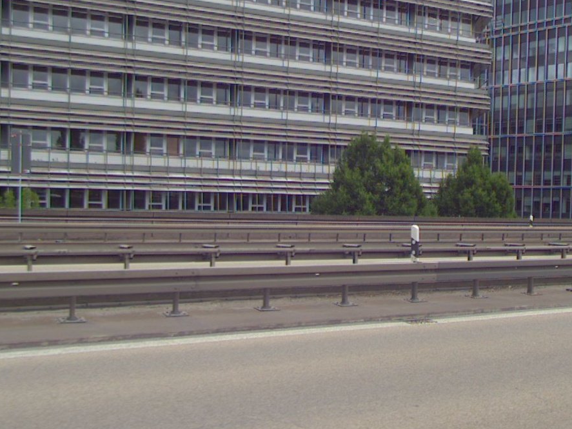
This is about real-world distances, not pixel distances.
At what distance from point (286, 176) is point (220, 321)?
46.8 meters

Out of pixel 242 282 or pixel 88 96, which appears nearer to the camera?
pixel 242 282

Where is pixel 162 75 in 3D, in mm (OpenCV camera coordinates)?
(-9677, -10580, 50716)

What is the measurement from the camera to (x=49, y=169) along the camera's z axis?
46.6m

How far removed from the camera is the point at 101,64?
4760cm

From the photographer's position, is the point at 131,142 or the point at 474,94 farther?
the point at 474,94

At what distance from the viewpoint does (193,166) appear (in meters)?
50.4

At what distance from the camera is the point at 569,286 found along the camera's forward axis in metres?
11.8

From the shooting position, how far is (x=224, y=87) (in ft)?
173

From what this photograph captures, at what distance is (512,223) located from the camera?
30.4m

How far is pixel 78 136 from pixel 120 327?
43704mm

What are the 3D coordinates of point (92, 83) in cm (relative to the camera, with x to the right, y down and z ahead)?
(-1449, -948, 4869)

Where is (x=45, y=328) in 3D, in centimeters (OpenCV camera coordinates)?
(-279, 127, 755)

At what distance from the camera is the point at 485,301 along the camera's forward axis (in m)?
10.0

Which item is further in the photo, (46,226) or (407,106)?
(407,106)

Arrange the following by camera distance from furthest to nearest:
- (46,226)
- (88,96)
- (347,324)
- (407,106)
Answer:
(407,106) → (88,96) → (46,226) → (347,324)

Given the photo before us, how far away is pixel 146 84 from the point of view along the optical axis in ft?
165

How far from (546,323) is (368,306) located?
2470 millimetres

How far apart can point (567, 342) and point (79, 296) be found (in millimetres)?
6321

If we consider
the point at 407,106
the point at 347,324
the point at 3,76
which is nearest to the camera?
the point at 347,324

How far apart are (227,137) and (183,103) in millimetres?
4381

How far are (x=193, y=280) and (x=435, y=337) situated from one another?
3.20m

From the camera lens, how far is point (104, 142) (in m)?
49.5
